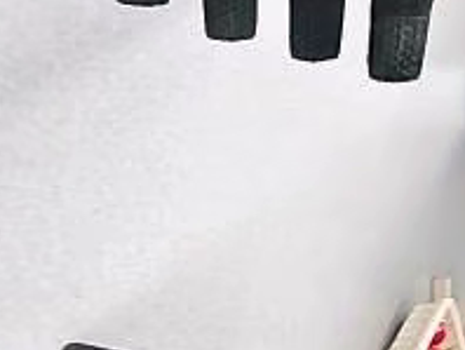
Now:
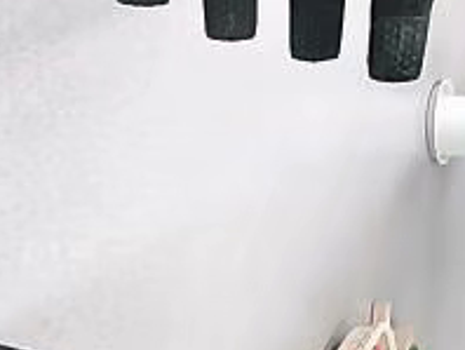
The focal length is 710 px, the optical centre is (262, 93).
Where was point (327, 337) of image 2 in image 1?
[390, 316]
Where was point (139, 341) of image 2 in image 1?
[216, 333]
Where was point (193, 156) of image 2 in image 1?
[254, 147]
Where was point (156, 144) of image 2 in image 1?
[218, 139]
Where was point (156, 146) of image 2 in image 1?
[218, 141]
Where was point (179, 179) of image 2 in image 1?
[242, 172]
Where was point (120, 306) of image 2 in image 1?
[196, 300]
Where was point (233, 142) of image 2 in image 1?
[290, 130]
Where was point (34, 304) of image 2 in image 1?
[117, 304]
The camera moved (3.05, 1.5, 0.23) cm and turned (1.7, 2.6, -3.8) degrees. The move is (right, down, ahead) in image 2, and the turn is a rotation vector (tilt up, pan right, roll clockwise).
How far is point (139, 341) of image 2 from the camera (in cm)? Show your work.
Same point in image 1: (216, 333)
Lens distortion: small
Without the rotation = (216, 333) rotated by (-1.7, -2.6, 3.8) degrees = (166, 353)
Parallax in x = 166 - 139 = 27 px
Pixels from centre = 166 - 262 = -96 px
Depth = (focal length * move right - pixels from centre * move ahead) / parallax = (710 * 3.05 - (-96) * 0.23) / 27 = (2165.5 - (-22.08)) / 27 = 2187.58 / 27 = 81.0 cm
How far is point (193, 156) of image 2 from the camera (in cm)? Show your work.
Same point in image 1: (254, 147)
Lens distortion: small
Without the rotation = (254, 147) rotated by (-1.7, -2.6, 3.8) degrees = (217, 167)
Parallax in x = 217 - 193 = 24 px
Pixels from centre = 217 - 262 = -45 px
Depth = (focal length * move right - pixels from centre * move ahead) / parallax = (710 * 3.05 - (-45) * 0.23) / 24 = (2165.5 - (-10.35)) / 24 = 2175.85 / 24 = 90.7 cm
